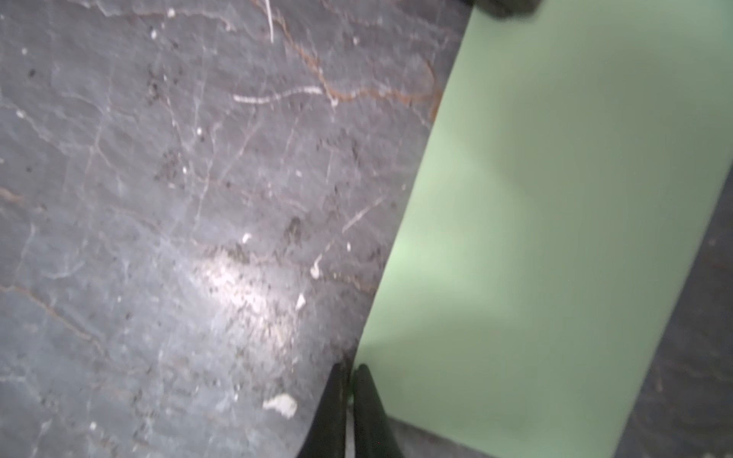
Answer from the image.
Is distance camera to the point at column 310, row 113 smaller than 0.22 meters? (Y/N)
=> Y
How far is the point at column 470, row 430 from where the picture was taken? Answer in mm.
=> I'd estimate 95 millimeters.
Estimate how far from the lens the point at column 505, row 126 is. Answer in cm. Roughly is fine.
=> About 9 centimeters from the camera.
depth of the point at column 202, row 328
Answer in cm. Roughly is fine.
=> It's roughly 10 centimeters from the lens.
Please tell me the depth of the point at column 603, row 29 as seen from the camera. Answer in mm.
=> The depth is 87 millimeters.
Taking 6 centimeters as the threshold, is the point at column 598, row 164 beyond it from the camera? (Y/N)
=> Y
